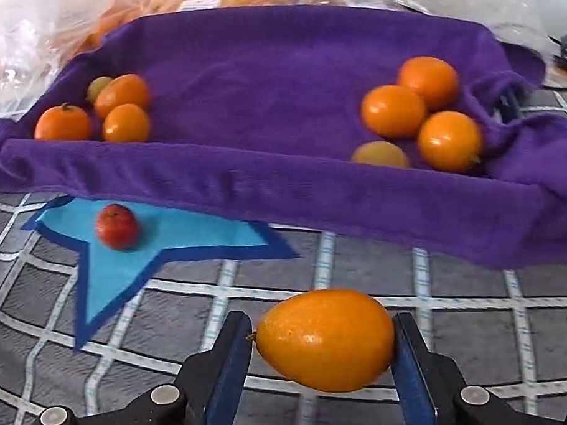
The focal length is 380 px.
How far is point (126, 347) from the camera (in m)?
0.142
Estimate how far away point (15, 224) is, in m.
0.193
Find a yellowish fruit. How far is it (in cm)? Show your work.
Pixel: (331, 341)
Opposite edges: (255, 340), (393, 340)
Apparent size = 393 − 255 = 138 px
True size ≈ 4.0 cm
Distance from the camera = focal length × true size / apparent size = 380 × 4.0 / 138 = 11.0 cm
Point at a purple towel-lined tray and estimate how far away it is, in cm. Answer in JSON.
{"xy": [258, 91], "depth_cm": 25.7}
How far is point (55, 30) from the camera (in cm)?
29.9
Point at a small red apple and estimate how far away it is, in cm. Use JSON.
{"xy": [117, 226], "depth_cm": 16.8}
